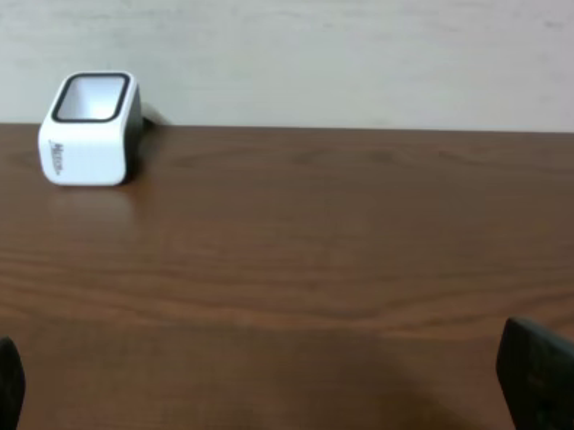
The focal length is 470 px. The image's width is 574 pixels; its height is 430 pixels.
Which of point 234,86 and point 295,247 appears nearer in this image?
point 295,247

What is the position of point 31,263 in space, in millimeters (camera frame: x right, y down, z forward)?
(-211, 40, 372)

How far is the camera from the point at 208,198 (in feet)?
1.536

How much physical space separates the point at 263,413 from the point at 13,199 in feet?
1.121

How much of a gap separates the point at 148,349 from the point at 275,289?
0.335 feet

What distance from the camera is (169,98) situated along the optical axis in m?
0.574

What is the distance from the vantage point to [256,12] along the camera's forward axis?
1.711ft

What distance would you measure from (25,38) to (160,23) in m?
0.164

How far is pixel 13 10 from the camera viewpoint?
50.5 centimetres

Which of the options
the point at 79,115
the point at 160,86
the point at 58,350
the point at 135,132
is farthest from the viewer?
the point at 160,86

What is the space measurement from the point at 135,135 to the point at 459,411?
39.5cm

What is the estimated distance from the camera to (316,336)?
32.2 centimetres

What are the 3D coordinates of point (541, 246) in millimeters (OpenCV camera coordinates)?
(214, 26, 417)

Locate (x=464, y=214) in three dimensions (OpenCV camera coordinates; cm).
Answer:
(16.5, -0.1, 45.6)

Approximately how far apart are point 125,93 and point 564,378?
1.511 feet

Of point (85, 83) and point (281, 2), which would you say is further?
point (281, 2)

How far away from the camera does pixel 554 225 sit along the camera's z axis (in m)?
0.444

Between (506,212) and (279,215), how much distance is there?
0.701ft

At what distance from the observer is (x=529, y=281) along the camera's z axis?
378 mm

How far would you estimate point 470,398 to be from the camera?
0.287 meters

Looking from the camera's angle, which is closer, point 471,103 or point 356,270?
point 356,270

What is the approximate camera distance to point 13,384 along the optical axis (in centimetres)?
8.6

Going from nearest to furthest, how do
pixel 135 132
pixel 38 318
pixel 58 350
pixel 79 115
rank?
pixel 58 350, pixel 38 318, pixel 79 115, pixel 135 132
